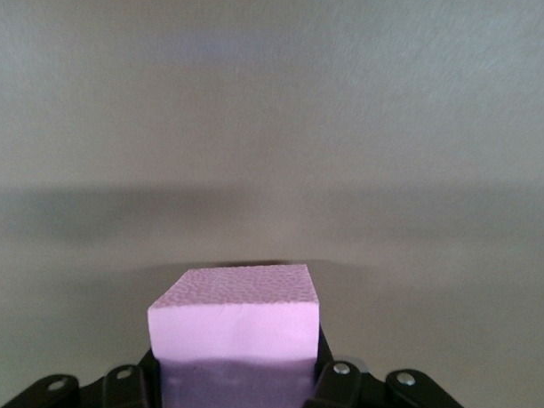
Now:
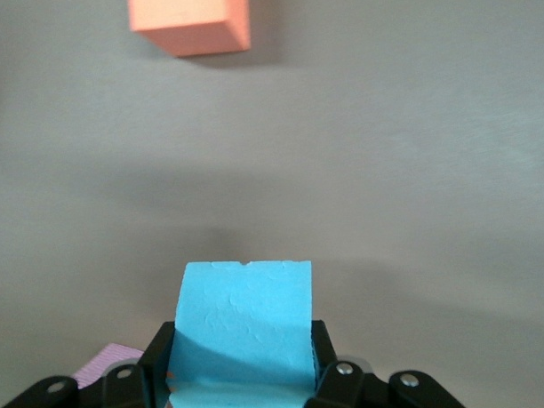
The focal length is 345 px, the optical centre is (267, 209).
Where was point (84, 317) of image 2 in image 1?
[144, 116]
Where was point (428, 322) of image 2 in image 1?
out of view
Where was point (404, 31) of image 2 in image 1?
out of view
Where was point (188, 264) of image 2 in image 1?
moved
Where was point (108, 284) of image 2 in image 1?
[181, 34]
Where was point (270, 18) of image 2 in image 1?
out of view
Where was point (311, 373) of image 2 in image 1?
moved
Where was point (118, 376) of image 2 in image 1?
on the gripper
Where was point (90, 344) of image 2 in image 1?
[162, 165]
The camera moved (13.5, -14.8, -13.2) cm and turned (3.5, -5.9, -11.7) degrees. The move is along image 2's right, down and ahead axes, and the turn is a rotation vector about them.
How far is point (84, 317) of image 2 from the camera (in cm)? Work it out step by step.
Match in image 1: (144, 116)
Lens distortion: small
With the camera's turn undone = (144, 116) rotated by (-3.5, 5.9, 11.7) degrees = (202, 122)
Shift in y = 122 − 317 = -195 px
Pixels from centre = 122 − 209 = -87 px
Depth = (focal length × move down − pixels from centre × move ahead) ÷ shift = (345 × (-14.8) − (-87) × (-13.2)) ÷ (-195) = (-5106 − 1148.4) ÷ (-195) = -6254.4 ÷ (-195) = 32.1 cm
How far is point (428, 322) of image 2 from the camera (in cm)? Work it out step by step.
Match in image 1: out of view, so can't triangulate
Depth ≈ 26.0 cm
